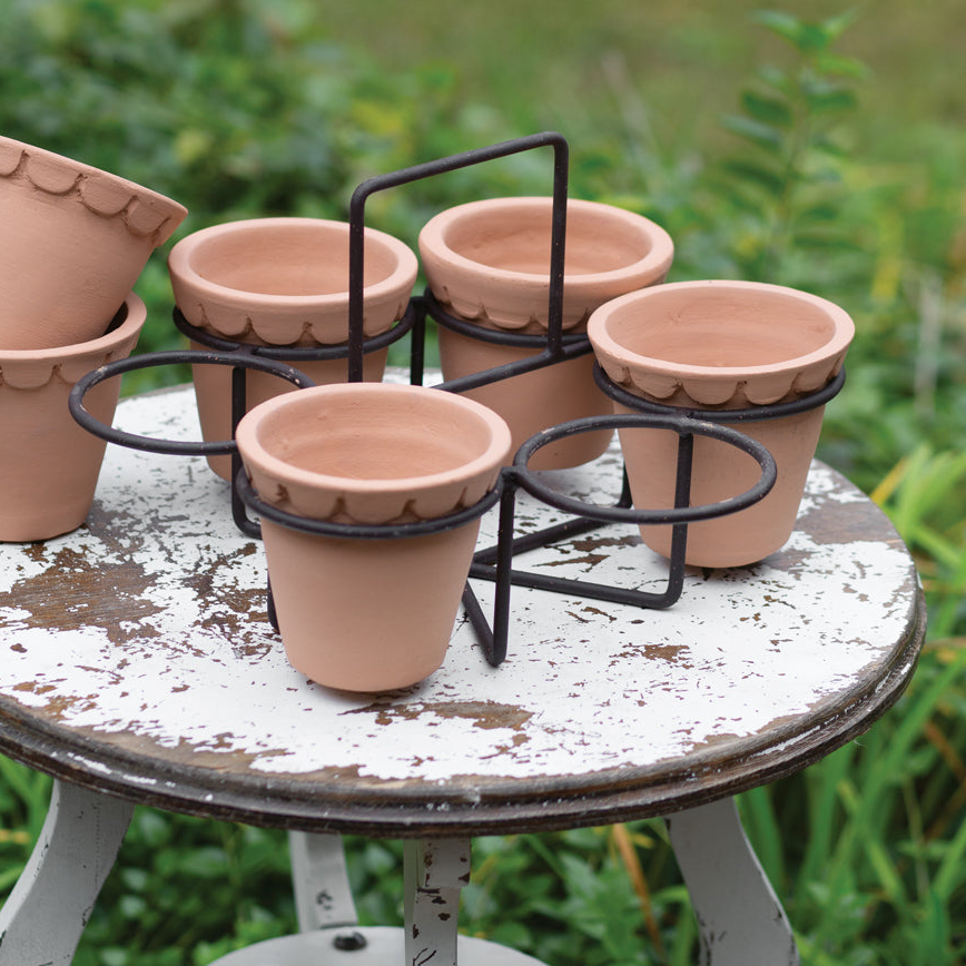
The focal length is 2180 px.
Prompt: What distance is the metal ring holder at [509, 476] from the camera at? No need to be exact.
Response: 80 centimeters

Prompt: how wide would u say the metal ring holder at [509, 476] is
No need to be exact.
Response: 27 centimeters

